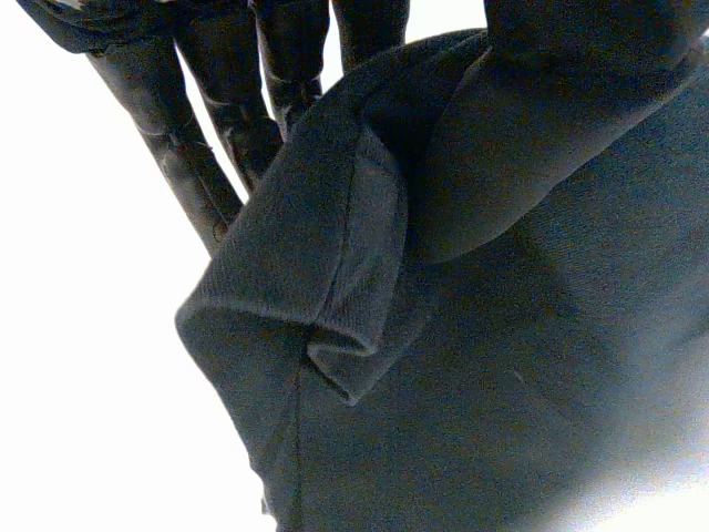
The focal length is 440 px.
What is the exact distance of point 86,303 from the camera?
545 millimetres
